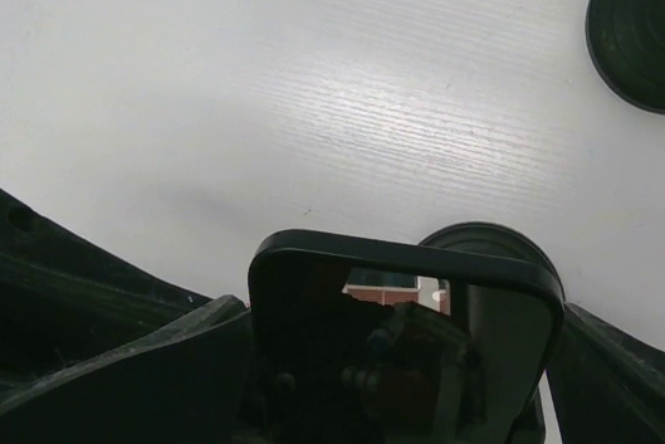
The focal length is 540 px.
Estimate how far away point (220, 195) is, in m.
0.38
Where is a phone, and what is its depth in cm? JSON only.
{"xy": [406, 331], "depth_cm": 12.8}
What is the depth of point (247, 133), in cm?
37.7
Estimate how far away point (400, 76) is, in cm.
35.8
